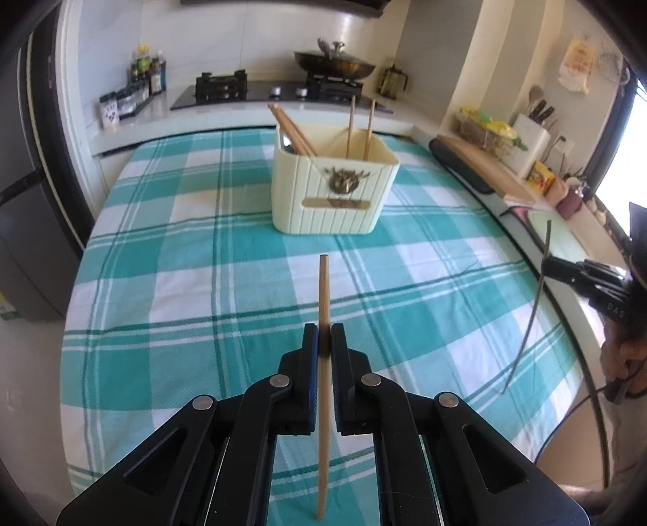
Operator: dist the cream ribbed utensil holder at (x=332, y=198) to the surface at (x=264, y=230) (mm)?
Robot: approx. 109 mm
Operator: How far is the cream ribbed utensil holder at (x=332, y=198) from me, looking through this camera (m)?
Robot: approx. 0.317 m
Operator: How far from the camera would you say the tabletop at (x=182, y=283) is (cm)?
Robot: approx. 27.3 cm
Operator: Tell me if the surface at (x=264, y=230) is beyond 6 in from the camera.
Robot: yep
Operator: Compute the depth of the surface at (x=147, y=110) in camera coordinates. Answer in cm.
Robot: approx. 53.1 cm
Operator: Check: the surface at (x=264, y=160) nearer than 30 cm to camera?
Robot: nope
